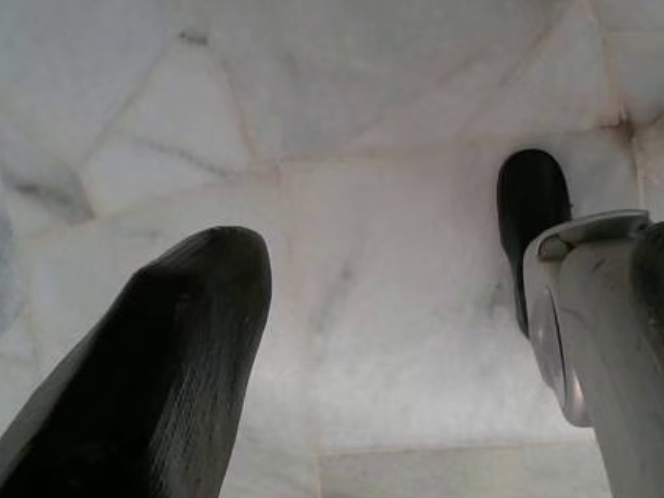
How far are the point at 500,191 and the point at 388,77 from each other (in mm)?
168

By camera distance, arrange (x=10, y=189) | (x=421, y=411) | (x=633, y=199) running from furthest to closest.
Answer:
1. (x=10, y=189)
2. (x=421, y=411)
3. (x=633, y=199)

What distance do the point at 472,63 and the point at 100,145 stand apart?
426mm

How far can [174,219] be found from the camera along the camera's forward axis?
0.728 metres

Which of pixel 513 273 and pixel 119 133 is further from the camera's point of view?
pixel 119 133

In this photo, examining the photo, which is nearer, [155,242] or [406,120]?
[406,120]

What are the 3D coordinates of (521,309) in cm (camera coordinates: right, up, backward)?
(19.6, -6.3, -64.4)

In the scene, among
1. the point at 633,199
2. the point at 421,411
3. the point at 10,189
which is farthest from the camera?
the point at 10,189

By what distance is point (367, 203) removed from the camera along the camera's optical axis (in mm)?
673

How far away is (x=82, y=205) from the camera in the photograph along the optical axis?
2.476 feet

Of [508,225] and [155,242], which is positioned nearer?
[508,225]

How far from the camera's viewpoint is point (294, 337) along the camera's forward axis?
710mm

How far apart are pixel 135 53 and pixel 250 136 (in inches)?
6.46

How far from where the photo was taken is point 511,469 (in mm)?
673

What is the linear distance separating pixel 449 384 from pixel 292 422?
0.590ft

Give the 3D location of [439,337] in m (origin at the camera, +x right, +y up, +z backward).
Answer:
(0.116, -0.095, -0.673)

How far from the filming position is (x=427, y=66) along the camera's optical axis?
0.642 m

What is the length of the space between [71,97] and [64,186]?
10.2cm

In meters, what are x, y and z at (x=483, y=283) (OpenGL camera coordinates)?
(0.160, -0.036, -0.655)

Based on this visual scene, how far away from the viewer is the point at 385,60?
65.1 centimetres

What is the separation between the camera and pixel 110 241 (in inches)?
29.57

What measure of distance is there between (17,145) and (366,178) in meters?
0.413

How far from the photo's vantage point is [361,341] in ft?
2.274
